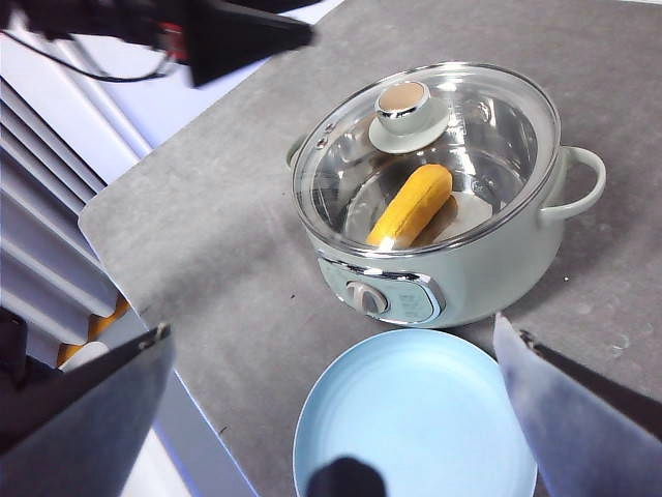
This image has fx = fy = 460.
- The blue plate at pixel (412, 404) moves left: farther from gripper? Write 1 for yes and 0 for no.
= 0
- Does shifting the gripper rightward move it away from the bumpy yellow corn at pixel (426, 191)? Write 1 for yes and 0 for no.
= 0
- Should the gripper be moved down or up in the picture so that it moves away from the blue plate at pixel (412, 404)?
= up
- quick one: in the image, would the blue plate at pixel (412, 404) go down or up to get to the bumpy yellow corn at pixel (426, 191)?
= up
- Assess: does a 70 cm forward motion of the gripper take the fingertips past the bumpy yellow corn at pixel (426, 191)? Write 1 for yes and 0 for no.
= 1
- Picture the gripper moving 17 cm forward the way it points: would its fingertips end up past the blue plate at pixel (412, 404)? Write 1 for yes and 0 for no.
= 0
